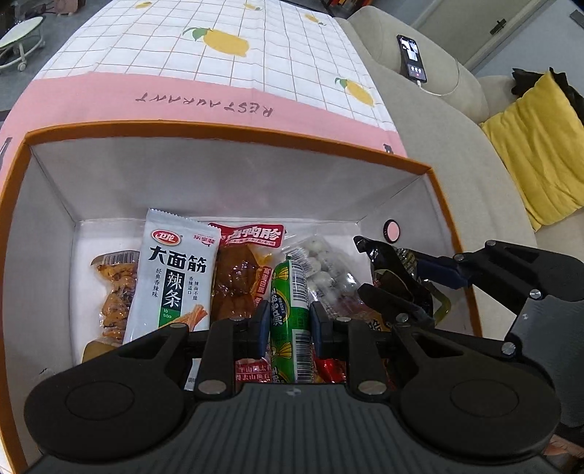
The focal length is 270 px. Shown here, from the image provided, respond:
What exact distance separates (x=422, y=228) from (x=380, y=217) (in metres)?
0.054

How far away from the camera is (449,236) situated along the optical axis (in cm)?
19.2

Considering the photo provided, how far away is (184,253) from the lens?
0.613 ft

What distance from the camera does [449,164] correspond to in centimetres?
46.6

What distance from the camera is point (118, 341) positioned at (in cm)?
14.9

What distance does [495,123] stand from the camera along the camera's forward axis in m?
0.686

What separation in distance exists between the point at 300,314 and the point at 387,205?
0.162 m

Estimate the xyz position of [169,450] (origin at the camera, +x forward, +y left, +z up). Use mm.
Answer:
(37, 24, -40)

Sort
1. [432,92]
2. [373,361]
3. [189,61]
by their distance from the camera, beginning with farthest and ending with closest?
[432,92] → [189,61] → [373,361]

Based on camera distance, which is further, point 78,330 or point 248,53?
point 248,53

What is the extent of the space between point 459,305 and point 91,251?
11.71 inches

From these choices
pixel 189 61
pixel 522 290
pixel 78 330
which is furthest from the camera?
pixel 189 61

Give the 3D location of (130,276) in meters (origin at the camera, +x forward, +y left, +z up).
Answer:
(0.169, 0.117, -0.023)

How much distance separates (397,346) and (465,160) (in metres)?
0.602

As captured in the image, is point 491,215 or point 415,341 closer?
point 415,341

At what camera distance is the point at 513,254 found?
0.131 meters

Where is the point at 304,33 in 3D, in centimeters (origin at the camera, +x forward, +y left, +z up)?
(45.6, -2.3, 45.2)

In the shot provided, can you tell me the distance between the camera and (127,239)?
194mm

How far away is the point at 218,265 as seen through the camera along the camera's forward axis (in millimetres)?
200

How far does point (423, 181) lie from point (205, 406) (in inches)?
8.84

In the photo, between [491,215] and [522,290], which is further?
[491,215]

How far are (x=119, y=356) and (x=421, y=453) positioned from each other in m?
0.085

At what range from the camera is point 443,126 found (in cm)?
53.6
